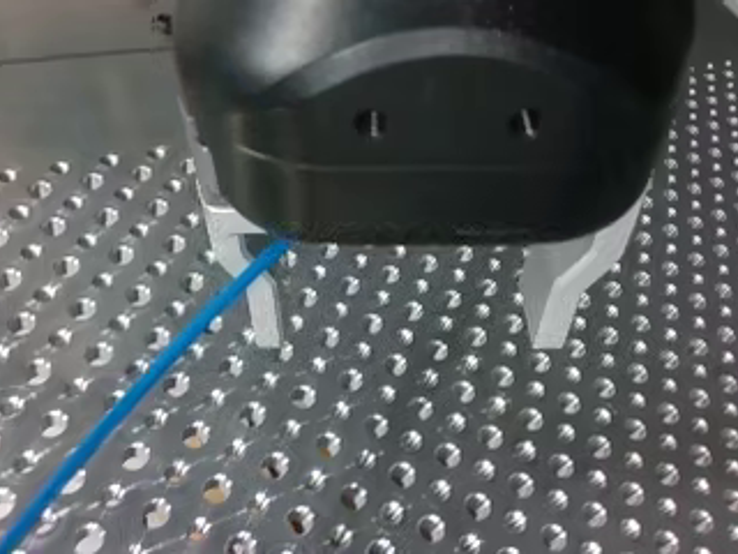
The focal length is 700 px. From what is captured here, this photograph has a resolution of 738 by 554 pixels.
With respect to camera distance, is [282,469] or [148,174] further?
[148,174]

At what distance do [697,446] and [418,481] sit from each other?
0.122 meters

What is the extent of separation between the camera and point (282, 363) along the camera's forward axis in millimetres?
258

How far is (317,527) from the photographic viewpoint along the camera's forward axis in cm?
22.4

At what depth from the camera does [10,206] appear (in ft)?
0.883

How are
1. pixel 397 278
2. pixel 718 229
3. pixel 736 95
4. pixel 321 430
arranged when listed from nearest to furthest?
pixel 321 430, pixel 397 278, pixel 718 229, pixel 736 95

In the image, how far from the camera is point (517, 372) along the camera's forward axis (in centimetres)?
28.3

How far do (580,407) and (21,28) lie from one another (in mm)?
304

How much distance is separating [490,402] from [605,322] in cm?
7.7

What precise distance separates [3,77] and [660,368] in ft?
1.029

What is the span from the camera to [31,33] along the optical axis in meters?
0.332

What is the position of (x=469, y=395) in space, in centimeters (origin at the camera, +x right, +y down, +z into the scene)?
(3.9, 4.6, 27.2)

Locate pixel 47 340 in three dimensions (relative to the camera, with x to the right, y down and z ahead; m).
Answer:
(-0.111, 0.022, 0.239)

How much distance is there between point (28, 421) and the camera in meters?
0.221

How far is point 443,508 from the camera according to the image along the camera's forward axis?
23.9cm

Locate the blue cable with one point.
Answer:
[146,375]

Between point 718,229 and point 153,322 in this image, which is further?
point 718,229

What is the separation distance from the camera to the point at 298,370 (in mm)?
258
